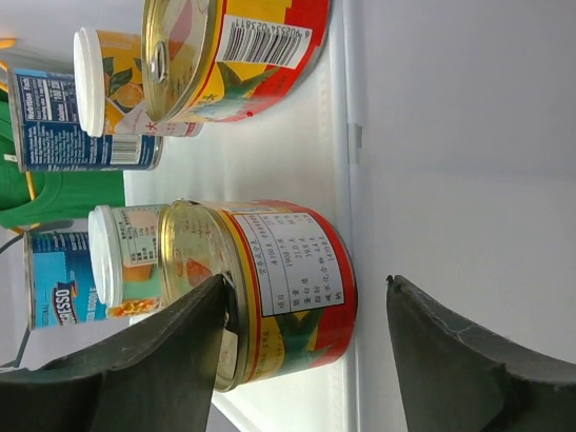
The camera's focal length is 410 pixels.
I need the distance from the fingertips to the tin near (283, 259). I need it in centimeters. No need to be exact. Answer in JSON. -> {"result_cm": 2}
